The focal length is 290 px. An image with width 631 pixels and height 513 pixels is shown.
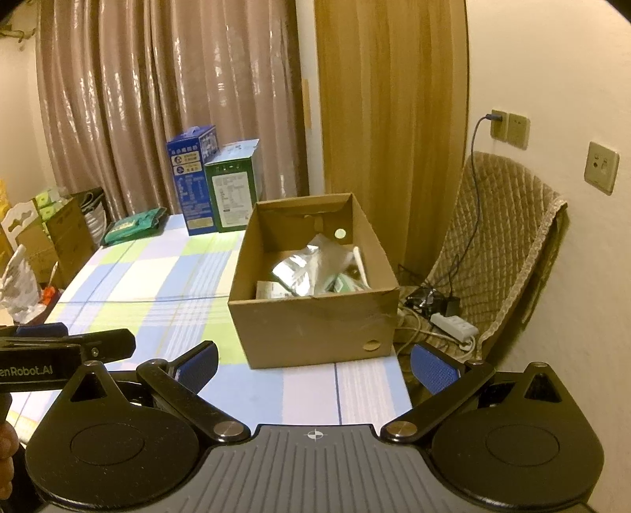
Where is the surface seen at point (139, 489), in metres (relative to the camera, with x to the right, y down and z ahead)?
(-0.030, 0.037, 0.034)

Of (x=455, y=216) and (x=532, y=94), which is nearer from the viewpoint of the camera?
(x=532, y=94)

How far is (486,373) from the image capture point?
75 mm

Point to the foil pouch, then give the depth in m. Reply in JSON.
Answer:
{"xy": [300, 272], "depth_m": 0.464}

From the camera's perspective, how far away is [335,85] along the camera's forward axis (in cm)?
72.9

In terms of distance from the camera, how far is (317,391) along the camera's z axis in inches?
14.83

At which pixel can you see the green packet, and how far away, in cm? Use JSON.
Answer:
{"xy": [134, 227], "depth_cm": 77.7}

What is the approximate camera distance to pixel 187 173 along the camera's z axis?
0.681 meters

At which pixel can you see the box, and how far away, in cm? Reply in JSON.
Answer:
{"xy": [316, 328], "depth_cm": 36.9}

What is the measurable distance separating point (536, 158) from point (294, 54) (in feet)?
4.311

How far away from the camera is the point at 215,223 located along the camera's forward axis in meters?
0.770

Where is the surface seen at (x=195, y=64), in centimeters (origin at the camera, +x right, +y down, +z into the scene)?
(-66.3, -116.4, 124.7)

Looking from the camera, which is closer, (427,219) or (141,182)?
(427,219)

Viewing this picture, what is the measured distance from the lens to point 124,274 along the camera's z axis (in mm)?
649

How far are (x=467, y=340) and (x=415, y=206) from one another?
490 millimetres

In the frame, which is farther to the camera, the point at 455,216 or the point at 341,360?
the point at 455,216

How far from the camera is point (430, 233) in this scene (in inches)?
41.28

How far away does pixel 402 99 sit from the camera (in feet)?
2.497

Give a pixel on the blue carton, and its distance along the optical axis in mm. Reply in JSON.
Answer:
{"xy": [189, 174], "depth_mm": 682}

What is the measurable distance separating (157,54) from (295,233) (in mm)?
1452

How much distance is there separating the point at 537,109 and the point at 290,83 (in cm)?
126.0
